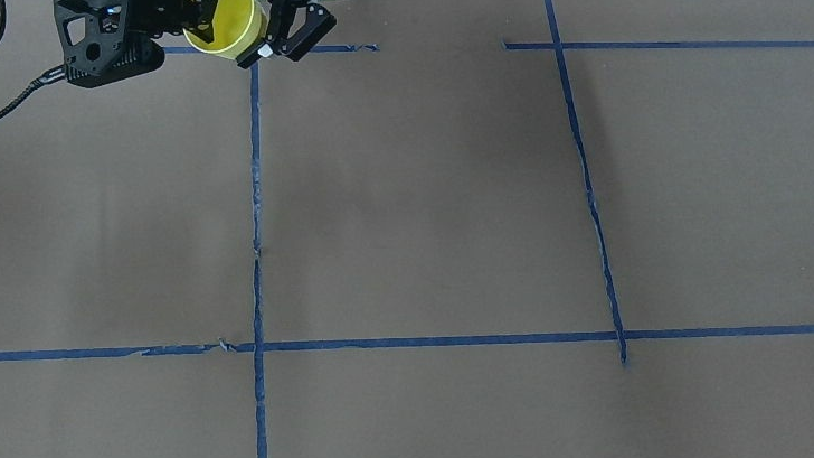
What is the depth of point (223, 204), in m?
0.903
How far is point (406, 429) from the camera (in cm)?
80.8
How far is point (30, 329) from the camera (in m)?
0.832
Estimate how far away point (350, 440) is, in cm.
79.5
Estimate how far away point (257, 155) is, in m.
0.931
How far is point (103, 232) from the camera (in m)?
0.886
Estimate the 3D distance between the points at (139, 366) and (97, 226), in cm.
17.6
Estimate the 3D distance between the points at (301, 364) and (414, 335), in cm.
12.8
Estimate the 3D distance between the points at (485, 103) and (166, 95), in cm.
40.3
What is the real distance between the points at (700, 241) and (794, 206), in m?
0.134
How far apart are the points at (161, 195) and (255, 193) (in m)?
0.110
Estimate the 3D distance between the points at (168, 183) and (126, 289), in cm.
14.2
